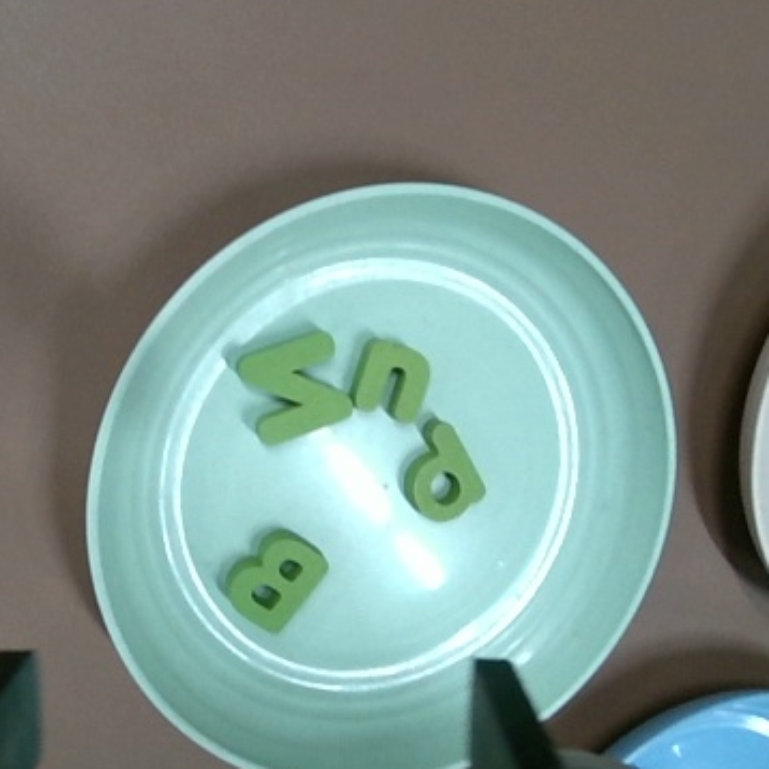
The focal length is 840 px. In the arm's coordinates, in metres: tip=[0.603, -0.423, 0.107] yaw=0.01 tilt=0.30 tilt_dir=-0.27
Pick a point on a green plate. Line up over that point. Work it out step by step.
Green plate: pixel (127, 514)
Where the gripper would land: (181, 537)
Offset right in the image ≈ -0.017 m
Offset up in the image ≈ 0.012 m
Image right, in the arm's axes = (cos(yaw), sin(yaw)) = (cos(0.01), sin(0.01)) = (1.000, 0.010)
Image up, in the arm's axes = (-sin(yaw), cos(yaw)) = (-0.010, 1.000)
Move = offset right × image right + offset up × image up = -0.017 × (1.000, 0.010) + 0.012 × (-0.010, 1.000) = (-0.017, 0.012) m
Goal = tip + move = (0.603, -0.423) + (-0.017, 0.012) = (0.586, -0.411) m
Length of the move = √((-0.017)² + 0.012²) = 0.021 m
Lined up before the move (within 0.02 m)? 0.021 ≥ 0.02, so no
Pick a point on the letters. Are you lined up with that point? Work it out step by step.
Letters: pixel (280, 583)
Where the gripper would land: (181, 537)
Offset right in the image ≈ 0.031 m
Offset up in the image ≈ -0.018 m
Image right, in the arm's axes = (cos(yaw), sin(yaw)) = (cos(0.01), sin(0.01)) = (1.000, 0.010)
Image up, in the arm's axes = (-sin(yaw), cos(yaw)) = (-0.010, 1.000)
Move = offset right × image right + offset up × image up = 0.031 × (1.000, 0.010) + (-0.018) × (-0.010, 1.000) = (0.031, -0.018) m
Goal = tip + move = (0.603, -0.423) + (0.031, -0.018) = (0.634, -0.441) m
Length of the move = √(0.031² + (-0.018)²) = 0.036 m
Lined up (within 0.02 m)? 0.036 ≥ 0.02, so no
